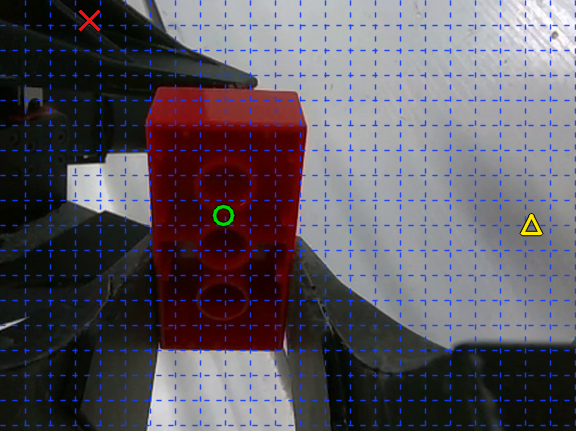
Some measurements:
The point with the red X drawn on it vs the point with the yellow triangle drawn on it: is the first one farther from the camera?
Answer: No.
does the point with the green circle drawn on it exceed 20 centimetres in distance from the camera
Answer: No.
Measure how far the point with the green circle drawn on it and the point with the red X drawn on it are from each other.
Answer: Around 10.2 centimetres.
